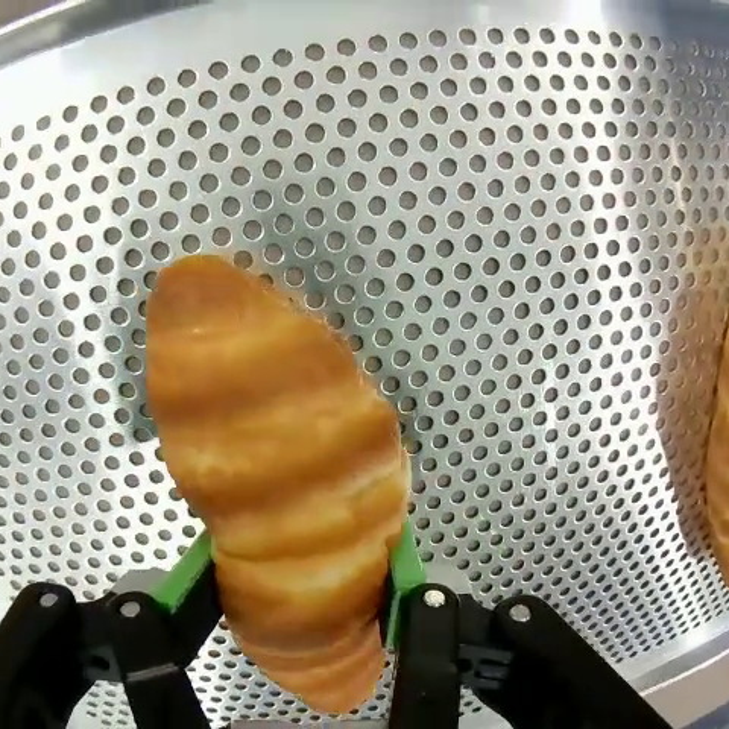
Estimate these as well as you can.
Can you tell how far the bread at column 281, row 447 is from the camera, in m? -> Close to 0.106 meters.
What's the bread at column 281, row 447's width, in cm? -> Close to 4.8 centimeters.
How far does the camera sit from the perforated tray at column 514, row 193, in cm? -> Approximately 13.5 centimeters.
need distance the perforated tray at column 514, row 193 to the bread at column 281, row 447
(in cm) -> 9.2 centimeters or so.
